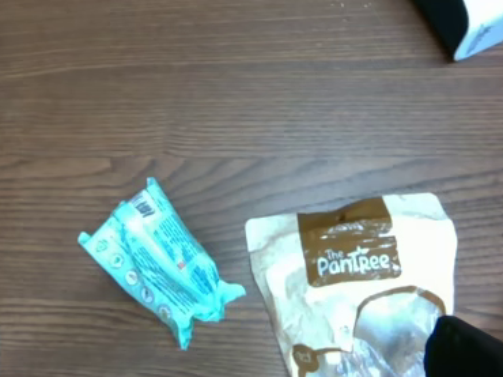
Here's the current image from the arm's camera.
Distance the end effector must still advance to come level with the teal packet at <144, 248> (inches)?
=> I'd say 8.4 in.
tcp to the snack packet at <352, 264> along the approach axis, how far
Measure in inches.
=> 7.8 in ahead.
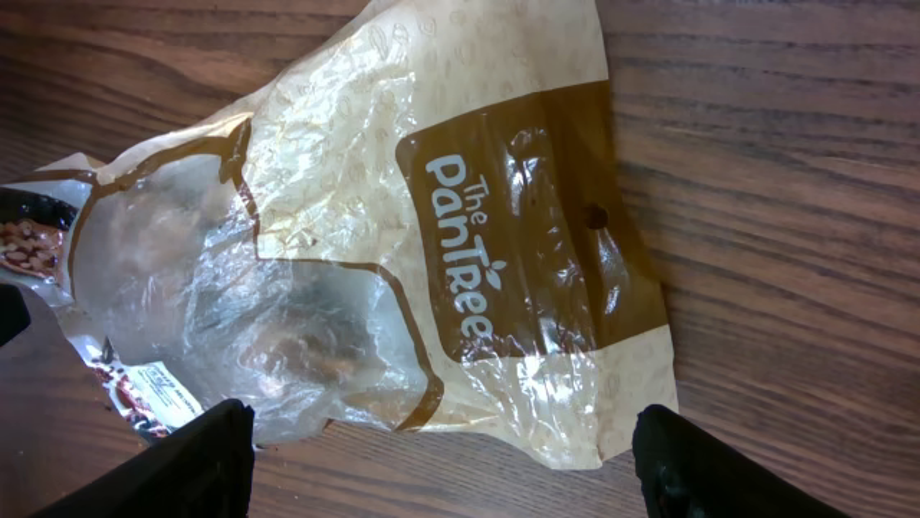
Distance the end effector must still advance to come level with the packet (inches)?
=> I'd say 2.2 in.
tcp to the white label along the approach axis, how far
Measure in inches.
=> 2.3 in ahead.
